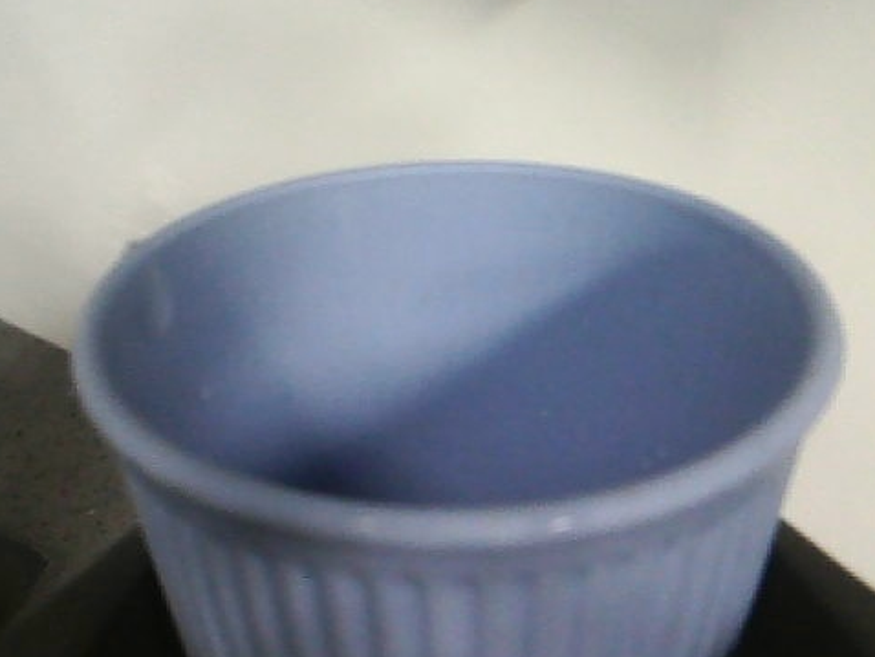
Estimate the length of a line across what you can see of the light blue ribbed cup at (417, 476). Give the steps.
Actual size ≈ 5.8 cm
Opposite edges: (127, 476), (786, 476)
Size in the image = 786 - 127 = 659 px
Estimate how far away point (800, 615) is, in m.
0.092
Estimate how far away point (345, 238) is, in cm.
12.8
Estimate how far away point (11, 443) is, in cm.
39.4
